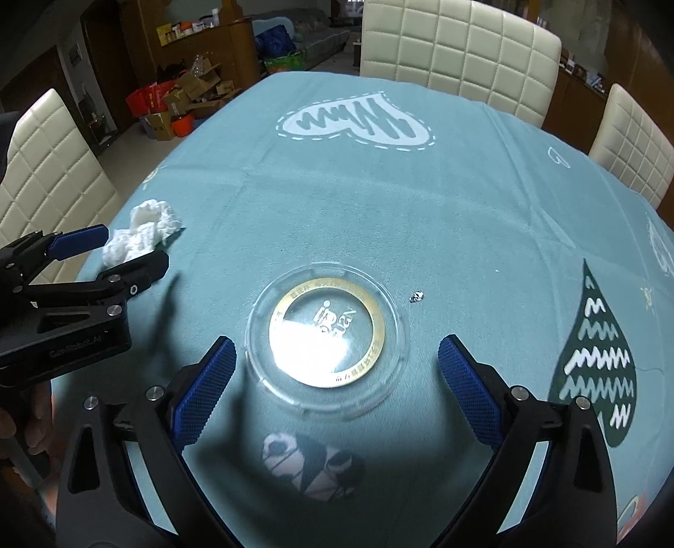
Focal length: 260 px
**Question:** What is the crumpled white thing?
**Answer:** It looks like a crumpled tissue.

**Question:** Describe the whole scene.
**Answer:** A table covered with a patterned blue-green cloth fills most of the view, with cream padded chairs around it. Black grippers with blue pads reach in from the bottom and left, near a round clear lid and a crumpled white tissue. Behind the table are a pile of boxes, wooden furniture and a sofa.

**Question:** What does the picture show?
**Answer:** A round clear plastic lid with a gold ring sits on a table with a blue-green cloth, between the jaws of a gripper.

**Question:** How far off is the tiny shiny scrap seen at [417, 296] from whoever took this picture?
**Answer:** ~143 millimeters.

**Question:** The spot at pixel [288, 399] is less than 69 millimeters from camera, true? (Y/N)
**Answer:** N.

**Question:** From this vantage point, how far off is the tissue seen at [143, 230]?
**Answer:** ~143 millimeters.

